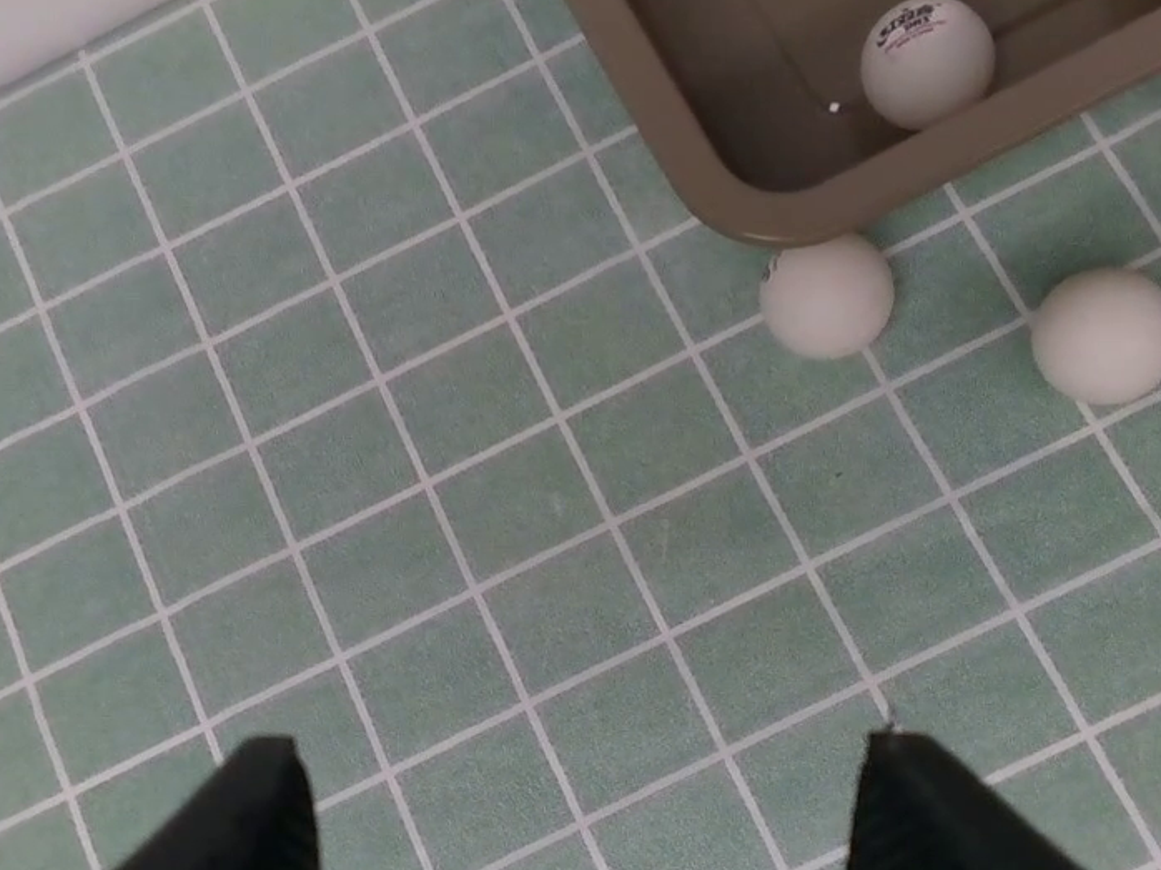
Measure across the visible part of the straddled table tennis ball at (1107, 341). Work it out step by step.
Real size ≈ 3.9 cm
Edge pixels: (1090, 271), (1122, 401)
Size in the image = √((1122 - 1090)² + (401 - 271)²) = 134 px
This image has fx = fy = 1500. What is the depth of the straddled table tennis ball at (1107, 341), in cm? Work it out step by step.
Depth = focal length × real size / size in the image = 1500 × 3.9 / 134 = 43.7 cm
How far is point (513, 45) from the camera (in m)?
0.517
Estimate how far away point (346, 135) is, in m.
0.519
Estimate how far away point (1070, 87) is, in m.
0.387
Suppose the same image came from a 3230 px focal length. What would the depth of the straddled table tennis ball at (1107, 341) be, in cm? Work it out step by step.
Depth = focal length × real size / size in the image = 3230 × 3.9 / 134 = 94.0 cm
